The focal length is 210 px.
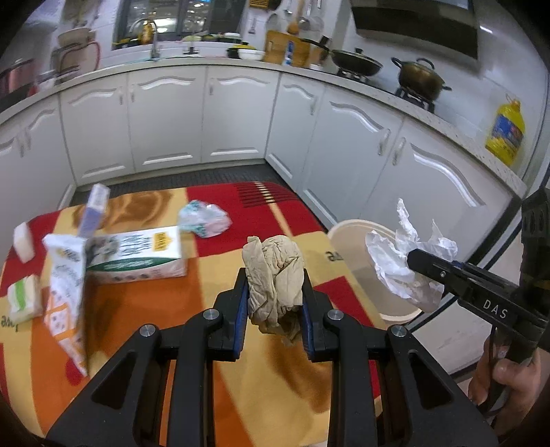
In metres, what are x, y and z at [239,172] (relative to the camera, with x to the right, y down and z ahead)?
(-0.219, -0.354, 1.393)

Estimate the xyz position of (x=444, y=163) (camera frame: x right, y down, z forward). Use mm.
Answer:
(517, -184, 457)

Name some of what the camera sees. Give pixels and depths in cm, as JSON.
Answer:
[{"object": "cream bin", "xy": [347, 230], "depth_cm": 47.1}, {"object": "crumpled brown paper ball", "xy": [275, 275], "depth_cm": 9.3}]

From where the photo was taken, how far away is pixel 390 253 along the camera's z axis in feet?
0.500

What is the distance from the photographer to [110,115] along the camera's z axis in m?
0.798

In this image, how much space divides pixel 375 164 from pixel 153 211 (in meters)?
0.736

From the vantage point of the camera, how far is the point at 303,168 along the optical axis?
112.1 centimetres

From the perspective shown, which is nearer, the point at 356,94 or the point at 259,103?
the point at 356,94

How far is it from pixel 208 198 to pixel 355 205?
69.0cm

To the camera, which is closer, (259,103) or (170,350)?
(170,350)

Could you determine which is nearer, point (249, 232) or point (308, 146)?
point (249, 232)

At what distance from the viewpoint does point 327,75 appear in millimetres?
751

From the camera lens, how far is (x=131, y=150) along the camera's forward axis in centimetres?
101.2

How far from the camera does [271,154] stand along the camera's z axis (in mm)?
1410

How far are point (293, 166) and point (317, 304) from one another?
1190 mm

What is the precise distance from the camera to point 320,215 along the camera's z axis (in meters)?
1.064

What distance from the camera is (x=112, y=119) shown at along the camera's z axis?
81.8 cm

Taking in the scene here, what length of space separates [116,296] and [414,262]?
0.960ft
